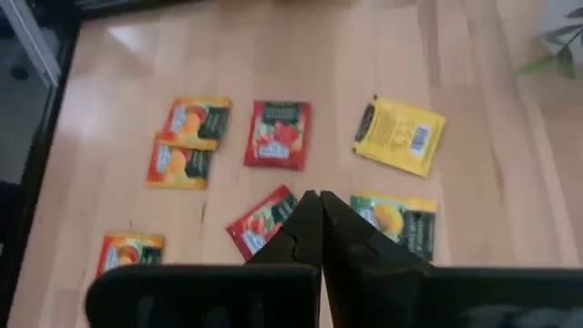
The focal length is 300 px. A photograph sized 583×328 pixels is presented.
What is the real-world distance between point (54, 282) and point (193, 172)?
204 mm

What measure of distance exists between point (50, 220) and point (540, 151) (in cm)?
53.0

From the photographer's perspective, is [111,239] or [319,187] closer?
[319,187]

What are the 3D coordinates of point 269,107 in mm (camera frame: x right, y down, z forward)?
(-23, -60, 328)

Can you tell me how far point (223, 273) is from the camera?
1.37 inches

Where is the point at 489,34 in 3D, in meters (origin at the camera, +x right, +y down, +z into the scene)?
(0.205, -0.132, 0.300)

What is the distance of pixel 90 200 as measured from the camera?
1.155 ft

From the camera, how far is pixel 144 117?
0.37 metres

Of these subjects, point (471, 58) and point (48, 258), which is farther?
point (48, 258)

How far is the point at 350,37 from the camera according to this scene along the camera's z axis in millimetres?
335

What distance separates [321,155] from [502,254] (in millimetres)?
179

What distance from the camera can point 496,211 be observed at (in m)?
0.26

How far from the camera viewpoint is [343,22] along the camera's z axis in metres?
0.34

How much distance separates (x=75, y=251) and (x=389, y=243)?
389 millimetres

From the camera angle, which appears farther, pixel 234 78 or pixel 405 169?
pixel 234 78

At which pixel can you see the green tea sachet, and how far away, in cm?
(395,221), 26.9 cm

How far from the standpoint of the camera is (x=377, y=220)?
0.896 ft

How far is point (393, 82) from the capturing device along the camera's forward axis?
0.31 metres
